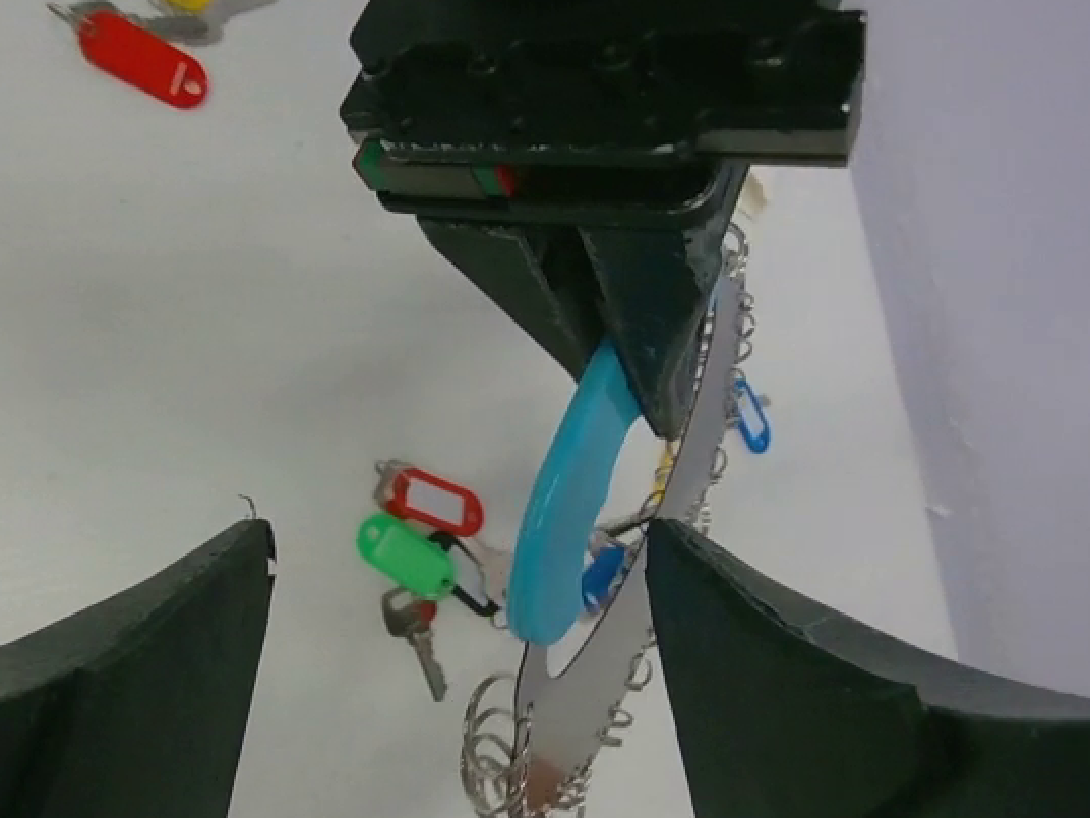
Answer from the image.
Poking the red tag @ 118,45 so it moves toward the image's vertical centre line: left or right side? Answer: left
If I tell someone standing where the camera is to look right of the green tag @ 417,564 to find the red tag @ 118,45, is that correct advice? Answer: no
